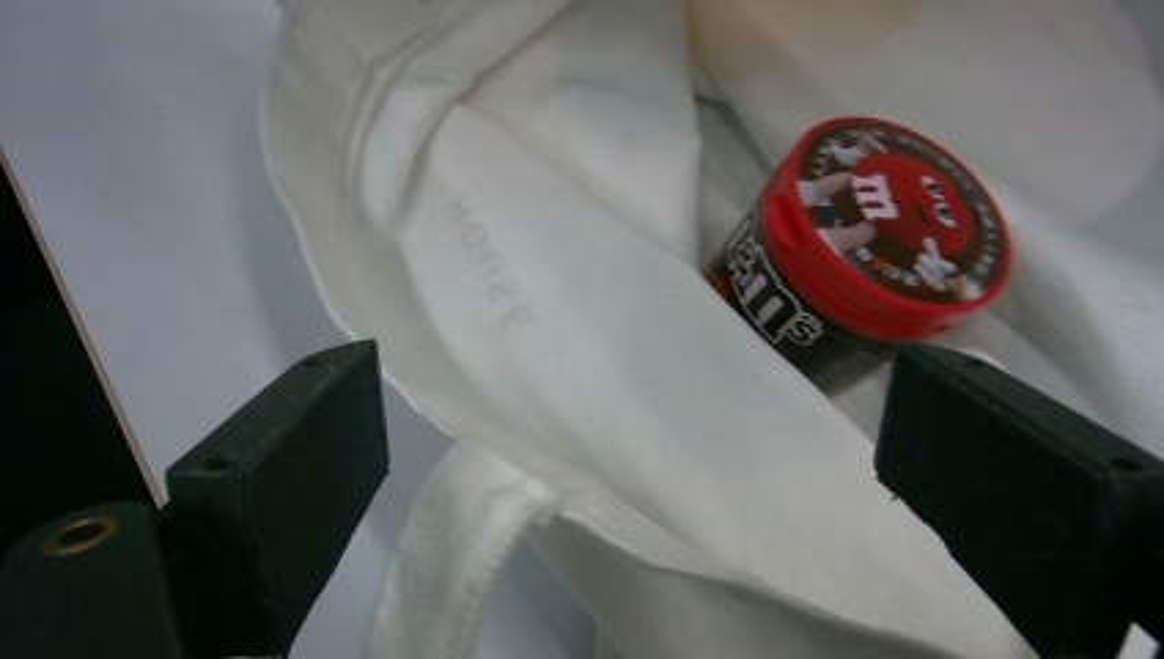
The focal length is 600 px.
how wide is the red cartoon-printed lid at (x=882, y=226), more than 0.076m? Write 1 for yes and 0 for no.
0

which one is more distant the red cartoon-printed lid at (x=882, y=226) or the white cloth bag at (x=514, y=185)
white cloth bag

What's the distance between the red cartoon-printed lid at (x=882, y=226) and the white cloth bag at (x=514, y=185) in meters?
0.105

